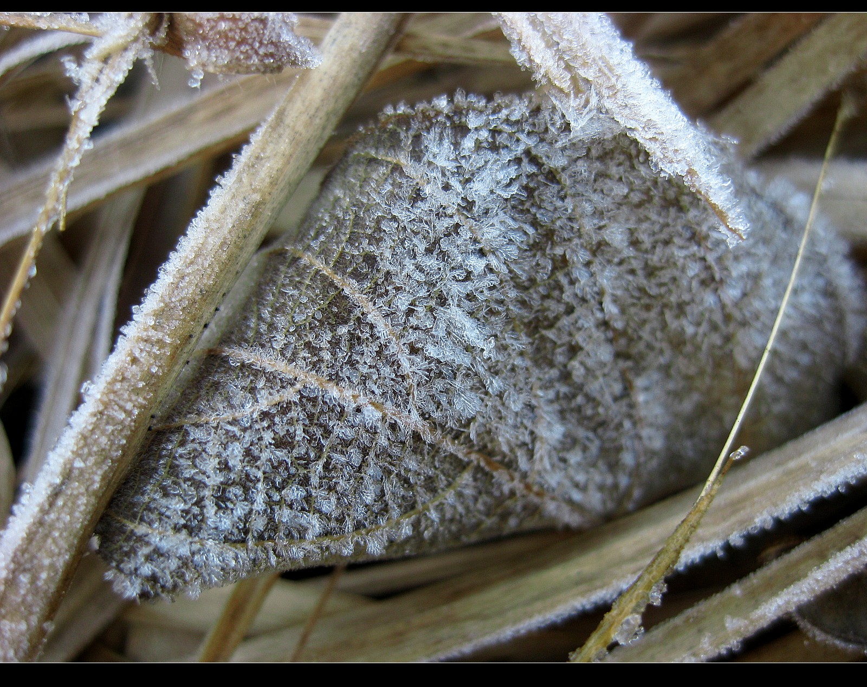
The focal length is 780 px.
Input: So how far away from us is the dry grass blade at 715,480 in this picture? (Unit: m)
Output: roughly 0.049m
